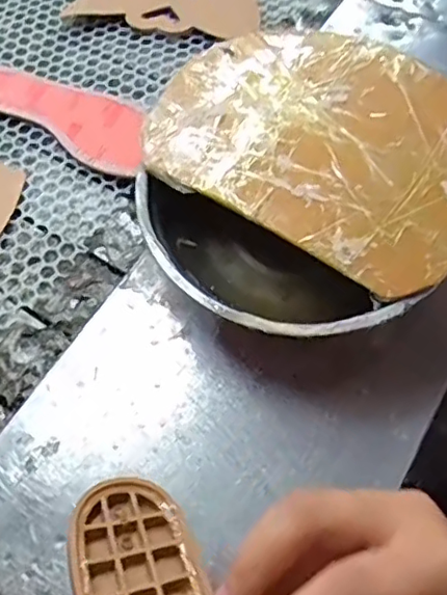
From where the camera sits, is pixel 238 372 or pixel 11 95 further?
pixel 11 95

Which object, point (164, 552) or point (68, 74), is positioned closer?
point (164, 552)

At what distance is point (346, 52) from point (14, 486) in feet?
1.293

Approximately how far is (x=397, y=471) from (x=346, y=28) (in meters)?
0.421

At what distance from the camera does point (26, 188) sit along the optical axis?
0.535 metres

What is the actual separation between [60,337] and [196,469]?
153 millimetres

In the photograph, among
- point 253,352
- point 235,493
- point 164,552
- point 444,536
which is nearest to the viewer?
point 444,536

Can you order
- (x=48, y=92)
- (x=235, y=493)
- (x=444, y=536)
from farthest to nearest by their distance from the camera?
(x=48, y=92), (x=235, y=493), (x=444, y=536)

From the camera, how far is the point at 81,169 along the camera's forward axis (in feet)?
1.777

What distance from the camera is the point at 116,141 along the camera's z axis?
535mm

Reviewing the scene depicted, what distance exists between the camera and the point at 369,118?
1.432ft

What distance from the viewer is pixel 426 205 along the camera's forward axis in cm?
40.6

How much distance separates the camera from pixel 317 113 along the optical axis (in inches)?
17.29

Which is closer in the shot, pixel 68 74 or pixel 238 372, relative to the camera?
pixel 238 372

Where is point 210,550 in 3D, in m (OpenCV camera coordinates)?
(-0.008, 0.150, 0.377)

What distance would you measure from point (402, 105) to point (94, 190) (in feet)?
0.869

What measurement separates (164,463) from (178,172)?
19.4 centimetres

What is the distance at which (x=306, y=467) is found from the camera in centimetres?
39.9

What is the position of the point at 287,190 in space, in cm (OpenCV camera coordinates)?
(4.3, -7.2, 40.9)

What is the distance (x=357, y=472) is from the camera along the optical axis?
396 mm

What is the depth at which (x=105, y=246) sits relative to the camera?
50.7 centimetres

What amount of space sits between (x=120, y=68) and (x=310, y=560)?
51.4cm

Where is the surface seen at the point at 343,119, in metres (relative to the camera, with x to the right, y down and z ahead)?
(0.086, -0.127, 0.434)
